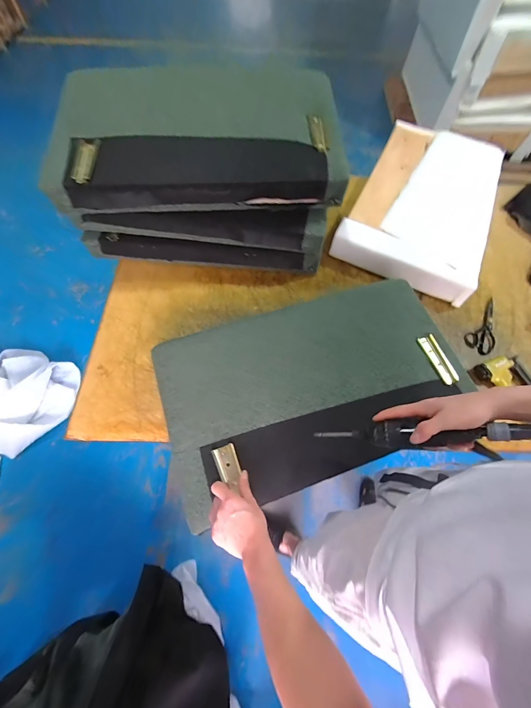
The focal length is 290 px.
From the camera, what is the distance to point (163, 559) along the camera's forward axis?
1.204m

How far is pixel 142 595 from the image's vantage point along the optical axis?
0.999 meters

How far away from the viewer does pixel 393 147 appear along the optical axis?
1.205 m

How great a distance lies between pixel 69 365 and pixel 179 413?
4.030ft

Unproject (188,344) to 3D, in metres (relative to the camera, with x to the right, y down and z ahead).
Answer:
(-0.189, -0.022, 0.716)

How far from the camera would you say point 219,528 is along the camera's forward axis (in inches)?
19.92

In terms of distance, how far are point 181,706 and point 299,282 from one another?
123.7 centimetres

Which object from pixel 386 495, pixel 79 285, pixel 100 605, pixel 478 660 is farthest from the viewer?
pixel 79 285

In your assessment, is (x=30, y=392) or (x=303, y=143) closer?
(x=303, y=143)

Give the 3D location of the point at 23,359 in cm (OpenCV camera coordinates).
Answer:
(-125.2, 2.7, 150.7)

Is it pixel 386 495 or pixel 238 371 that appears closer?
pixel 386 495

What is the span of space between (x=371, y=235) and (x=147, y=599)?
4.704ft

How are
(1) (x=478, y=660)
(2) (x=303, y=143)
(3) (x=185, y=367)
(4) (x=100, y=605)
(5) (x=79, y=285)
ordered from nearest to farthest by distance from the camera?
1. (1) (x=478, y=660)
2. (3) (x=185, y=367)
3. (2) (x=303, y=143)
4. (4) (x=100, y=605)
5. (5) (x=79, y=285)

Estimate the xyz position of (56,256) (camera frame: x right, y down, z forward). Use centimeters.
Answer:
(-128.3, -59.6, 178.2)

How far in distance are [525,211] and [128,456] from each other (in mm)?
1925

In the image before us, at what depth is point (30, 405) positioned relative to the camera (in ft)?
4.622

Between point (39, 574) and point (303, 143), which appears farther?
point (39, 574)

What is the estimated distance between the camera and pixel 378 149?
7.602 feet

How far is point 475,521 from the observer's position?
341mm

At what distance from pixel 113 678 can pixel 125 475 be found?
0.693 meters

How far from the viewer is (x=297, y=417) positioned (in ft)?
2.174

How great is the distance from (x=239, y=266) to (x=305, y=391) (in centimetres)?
49.3

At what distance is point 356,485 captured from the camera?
123.2 cm
